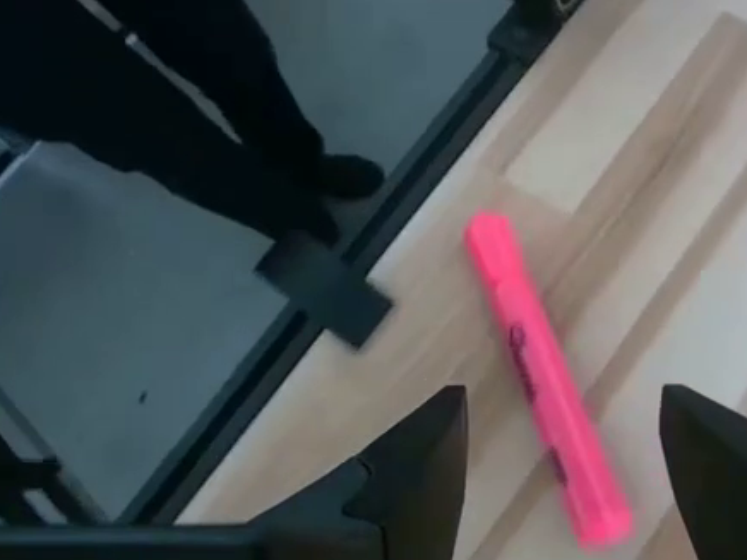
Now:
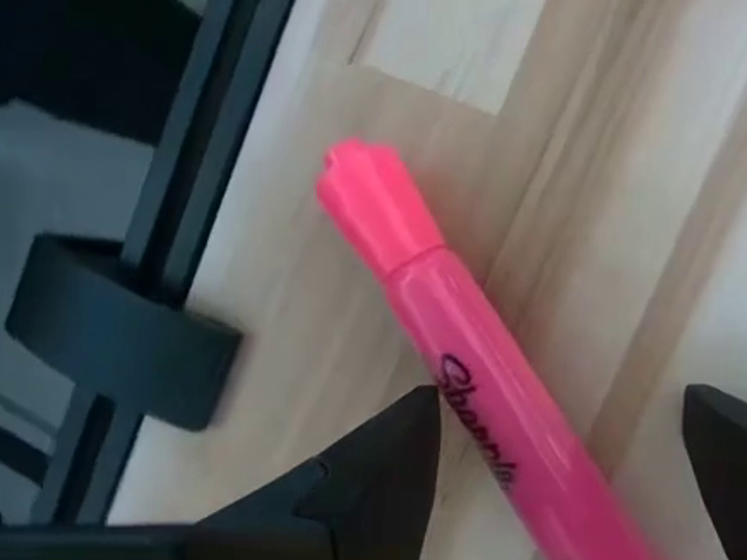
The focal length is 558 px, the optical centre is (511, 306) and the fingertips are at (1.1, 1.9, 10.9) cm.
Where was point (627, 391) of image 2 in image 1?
[614, 371]
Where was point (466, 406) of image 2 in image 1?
[520, 353]
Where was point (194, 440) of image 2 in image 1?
[345, 359]
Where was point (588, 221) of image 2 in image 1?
[608, 276]
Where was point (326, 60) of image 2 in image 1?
[484, 171]
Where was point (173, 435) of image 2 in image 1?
[333, 355]
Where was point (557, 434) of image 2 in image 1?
[568, 388]
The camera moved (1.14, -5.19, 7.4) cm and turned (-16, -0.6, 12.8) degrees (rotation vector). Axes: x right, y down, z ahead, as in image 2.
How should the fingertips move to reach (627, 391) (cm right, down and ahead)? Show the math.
Match in image 1: (614, 371)
Lens distortion: small
Without the rotation = (614, 371) rotated by (16, 0.6, -12.8) degrees = (616, 190)
Disparity in y = 190 - 391 = -201 px
Pixels from centre = 190 - 306 = -116 px
Depth = (focal length * move down - pixels from centre * move ahead) / disparity = (558 * (-5.19) - (-116) * 7.4) / (-201) = (-2896.02 - (-858.4)) / (-201) = -2037.62 / (-201) = 10.1 cm
Right of the camera = (x - centre x) * depth / focal length = (627 - 511) * 10.1 / 558 = 2.1 cm
Down from the camera = (y - centre y) * depth / focal length = (391 - 306) * 10.1 / 558 = 1.5 cm
From the fingertips = (right, down, depth) - fingertips = (2.1, 1.5, 10.1) - (1.1, 1.9, 10.9) = (1.0, -0.4, -0.8) cm
If I closed now, would that point be between the fingertips? yes
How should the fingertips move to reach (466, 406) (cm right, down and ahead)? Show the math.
Match in image 1: (520, 353)
Lens distortion: small
Without the rotation = (520, 353) rotated by (16, 0.6, -12.8) degrees = (519, 193)
Disparity in y = 193 - 406 = -213 px
Pixels from centre = 193 - 306 = -113 px
Depth = (focal length * move down - pixels from centre * move ahead) / disparity = (558 * (-5.19) - (-113) * 7.4) / (-213) = (-2896.02 - (-836.2)) / (-213) = -2059.82 / (-213) = 9.7 cm
Right of the camera = (x - centre x) * depth / focal length = (466 - 511) * 9.7 / 558 = -0.8 cm
Down from the camera = (y - centre y) * depth / focal length = (406 - 306) * 9.7 / 558 = 1.7 cm
From the fingertips = (right, down, depth) - fingertips = (-0.8, 1.7, 9.7) - (1.1, 1.9, 10.9) = (-1.9, -0.2, -1.2) cm
If I closed now, would that point be between the fingertips? yes
